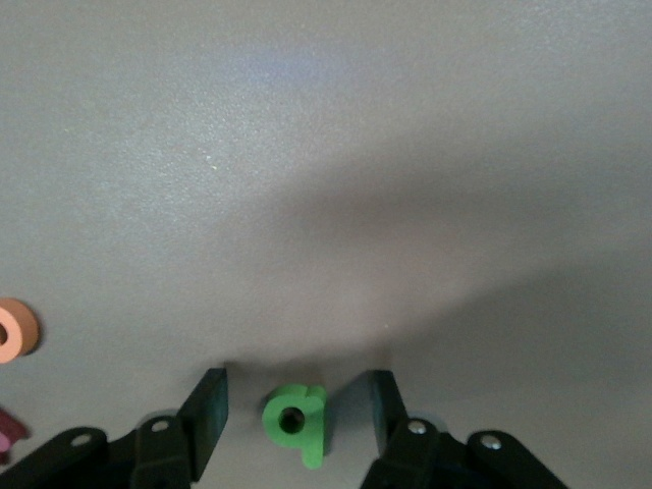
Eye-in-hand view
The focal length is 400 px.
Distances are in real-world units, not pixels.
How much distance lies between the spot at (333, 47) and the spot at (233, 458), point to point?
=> about 0.168 m
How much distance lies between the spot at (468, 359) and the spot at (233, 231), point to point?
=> about 0.103 m
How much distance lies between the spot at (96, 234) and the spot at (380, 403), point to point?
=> about 0.124 m
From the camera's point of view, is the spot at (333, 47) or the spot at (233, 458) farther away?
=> the spot at (233, 458)
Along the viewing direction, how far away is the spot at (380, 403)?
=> about 0.130 m
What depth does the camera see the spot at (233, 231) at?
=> about 0.149 m
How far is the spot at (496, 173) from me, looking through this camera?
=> about 0.140 m
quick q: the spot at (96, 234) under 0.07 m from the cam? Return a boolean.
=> false
